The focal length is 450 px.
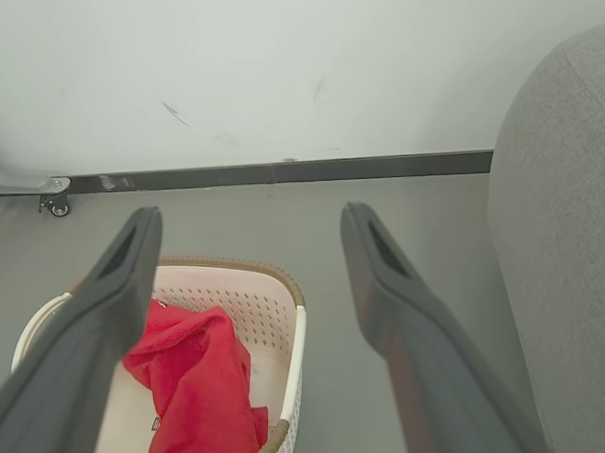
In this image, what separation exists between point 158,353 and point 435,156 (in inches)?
21.33

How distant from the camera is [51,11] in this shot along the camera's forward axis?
2.094 feet

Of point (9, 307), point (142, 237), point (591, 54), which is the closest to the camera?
point (142, 237)

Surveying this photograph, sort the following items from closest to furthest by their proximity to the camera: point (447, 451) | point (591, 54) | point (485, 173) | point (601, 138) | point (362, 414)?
1. point (447, 451)
2. point (601, 138)
3. point (591, 54)
4. point (362, 414)
5. point (485, 173)

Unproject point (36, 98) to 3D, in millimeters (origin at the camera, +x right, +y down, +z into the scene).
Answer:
(-483, -234, 751)

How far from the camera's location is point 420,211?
0.761 m

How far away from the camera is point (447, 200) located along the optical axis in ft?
2.537

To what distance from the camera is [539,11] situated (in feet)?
2.018

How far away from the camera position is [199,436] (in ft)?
1.536

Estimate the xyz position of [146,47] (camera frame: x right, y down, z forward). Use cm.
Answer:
(-24.4, -28.5, 67.5)

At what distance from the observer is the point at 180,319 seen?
49.6 cm

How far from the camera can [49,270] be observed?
0.746 metres

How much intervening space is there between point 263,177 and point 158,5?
0.348 metres

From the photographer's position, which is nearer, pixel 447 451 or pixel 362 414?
pixel 447 451

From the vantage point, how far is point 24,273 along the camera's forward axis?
2.446 ft

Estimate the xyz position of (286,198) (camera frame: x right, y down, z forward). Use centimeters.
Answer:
(-2.8, -5.1, 82.0)

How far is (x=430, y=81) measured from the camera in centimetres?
69.3

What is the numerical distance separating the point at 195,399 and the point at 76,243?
0.466 meters

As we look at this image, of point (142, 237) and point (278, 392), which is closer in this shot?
point (142, 237)

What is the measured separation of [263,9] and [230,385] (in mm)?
498

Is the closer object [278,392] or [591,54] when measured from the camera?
[591,54]

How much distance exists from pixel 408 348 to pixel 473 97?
0.709 meters

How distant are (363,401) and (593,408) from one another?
281mm
